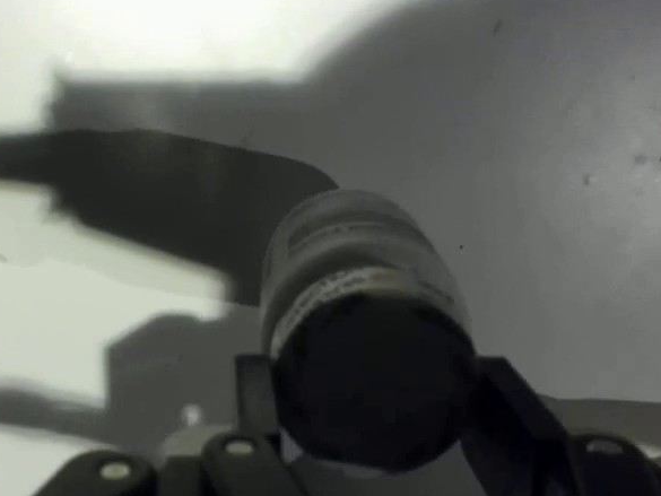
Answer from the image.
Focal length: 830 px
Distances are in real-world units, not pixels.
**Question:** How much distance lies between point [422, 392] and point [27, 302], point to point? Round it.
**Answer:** roughly 0.15 m

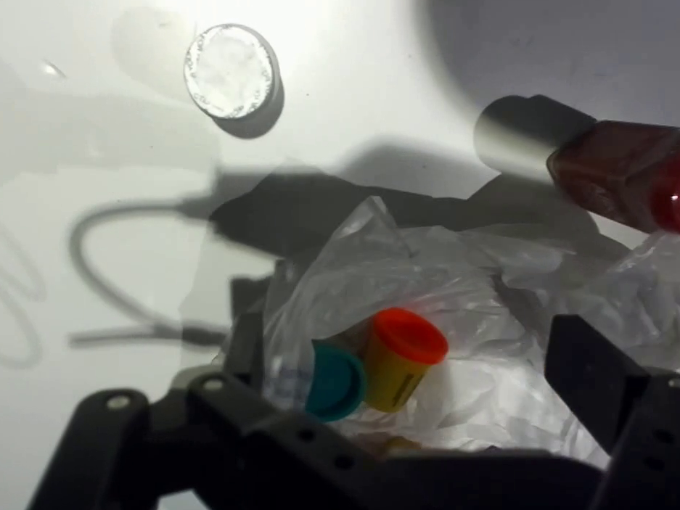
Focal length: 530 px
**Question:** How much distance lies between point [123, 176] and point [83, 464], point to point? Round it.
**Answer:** roughly 0.27 m

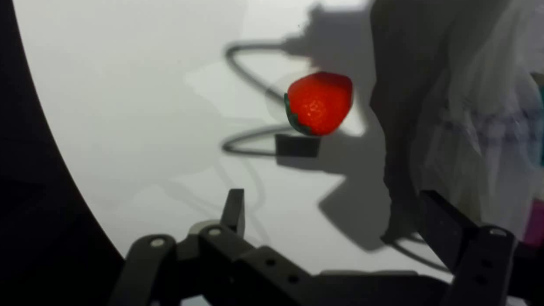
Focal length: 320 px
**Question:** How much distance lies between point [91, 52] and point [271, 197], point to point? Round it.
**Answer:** roughly 0.20 m

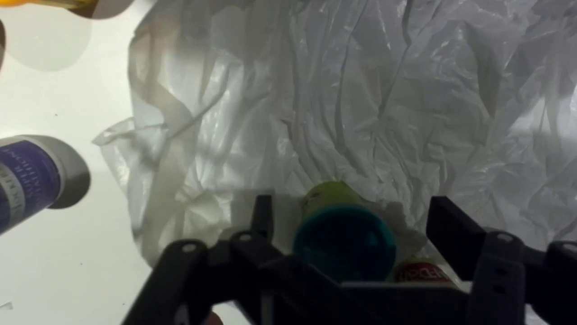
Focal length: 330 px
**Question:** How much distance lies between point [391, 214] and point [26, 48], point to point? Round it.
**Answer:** roughly 0.23 m

